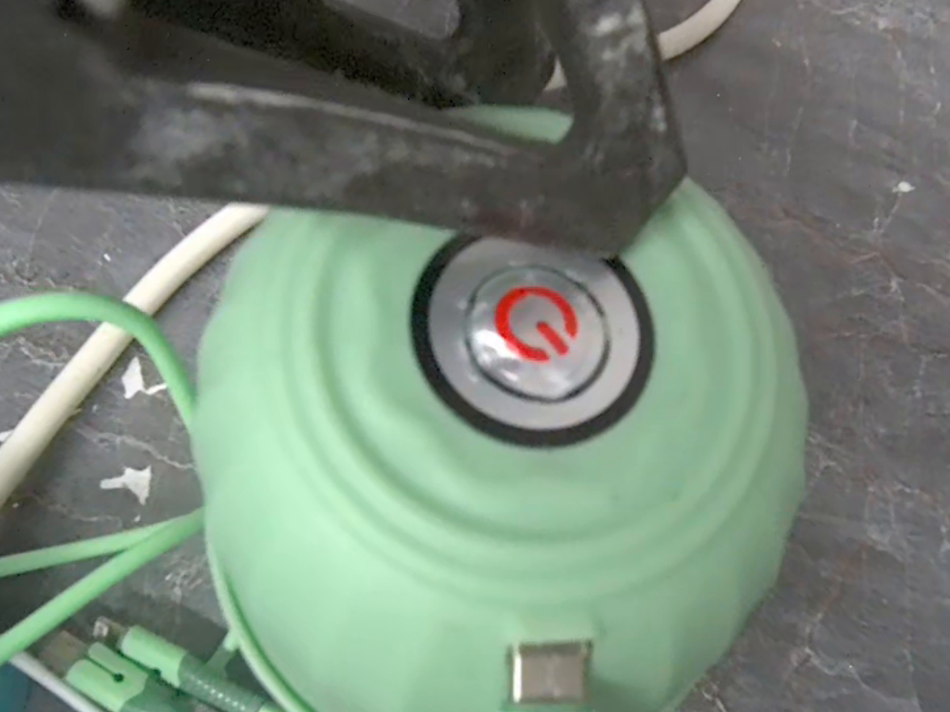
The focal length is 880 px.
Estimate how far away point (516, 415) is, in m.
0.096
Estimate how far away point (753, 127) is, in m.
0.262
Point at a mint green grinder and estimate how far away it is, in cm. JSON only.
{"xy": [501, 436], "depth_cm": 9.5}
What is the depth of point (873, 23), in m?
0.282
